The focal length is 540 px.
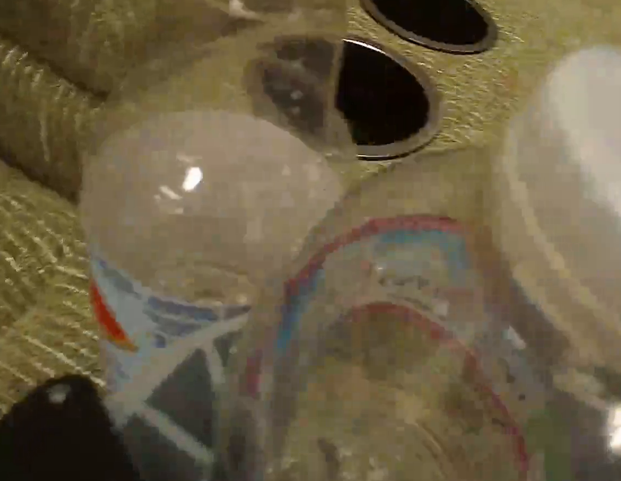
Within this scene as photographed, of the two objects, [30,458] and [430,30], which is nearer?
[30,458]

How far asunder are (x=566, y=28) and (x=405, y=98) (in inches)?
13.89

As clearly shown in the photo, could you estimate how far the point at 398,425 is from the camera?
0.246 ft

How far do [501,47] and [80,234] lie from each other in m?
0.295

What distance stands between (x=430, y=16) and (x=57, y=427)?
37.7cm

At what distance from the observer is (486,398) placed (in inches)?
2.79

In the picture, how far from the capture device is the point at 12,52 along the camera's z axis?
0.857ft

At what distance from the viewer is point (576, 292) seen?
0.203ft

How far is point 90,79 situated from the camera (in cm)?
24.3

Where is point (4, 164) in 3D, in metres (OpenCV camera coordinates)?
(-0.167, -0.038, 0.301)

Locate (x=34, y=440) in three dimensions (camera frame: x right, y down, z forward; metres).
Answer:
(-0.039, 0.028, 0.079)

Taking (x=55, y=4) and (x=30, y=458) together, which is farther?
(x=55, y=4)

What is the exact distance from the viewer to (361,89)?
32.7cm

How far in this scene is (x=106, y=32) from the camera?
8.96 inches

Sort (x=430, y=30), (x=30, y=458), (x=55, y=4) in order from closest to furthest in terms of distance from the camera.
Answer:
1. (x=30, y=458)
2. (x=55, y=4)
3. (x=430, y=30)

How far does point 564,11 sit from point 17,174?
57.2 centimetres

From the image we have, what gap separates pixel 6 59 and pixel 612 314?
0.963ft

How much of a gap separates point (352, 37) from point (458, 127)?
0.090 metres

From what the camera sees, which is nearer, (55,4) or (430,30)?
(55,4)

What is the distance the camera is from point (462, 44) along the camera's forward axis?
34.6 cm

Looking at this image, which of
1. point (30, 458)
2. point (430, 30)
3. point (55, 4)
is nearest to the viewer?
point (30, 458)

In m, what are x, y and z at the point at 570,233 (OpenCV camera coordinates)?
(0.031, 0.000, 0.061)

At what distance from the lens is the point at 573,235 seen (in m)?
0.061
